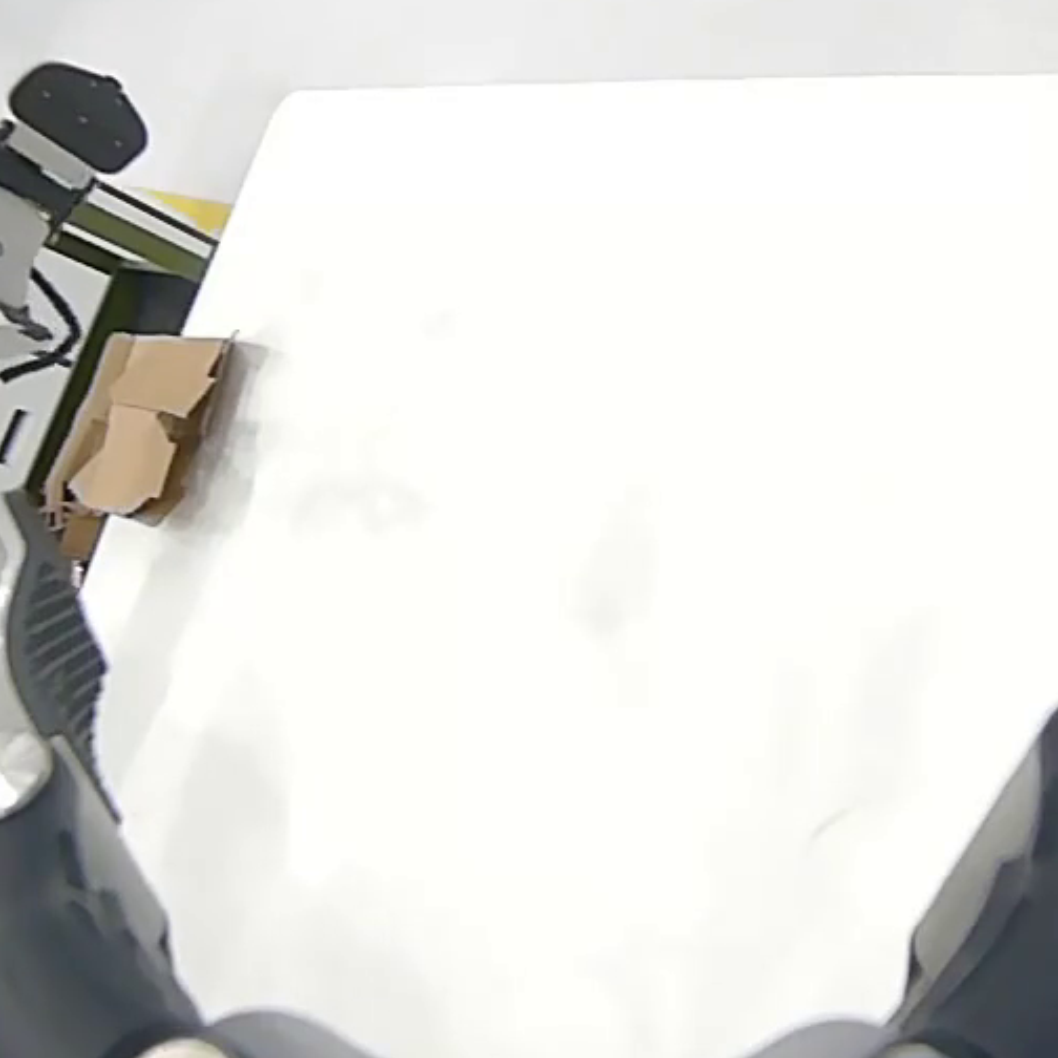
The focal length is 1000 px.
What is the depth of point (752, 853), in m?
0.374
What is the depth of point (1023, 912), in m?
0.066
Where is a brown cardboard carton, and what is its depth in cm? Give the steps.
Pixel: (135, 429)
Opposite edges: (106, 513), (168, 339)
Size in pixels = sqrt((168 - 106)^2 + (513 - 339)^2) = 185 px
Physical size: about 14.1 cm
Distance from the camera = focal length * physical size / size in pixels = 1000 * 14.1 / 185 = 76.2 cm
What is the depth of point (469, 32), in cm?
188.5
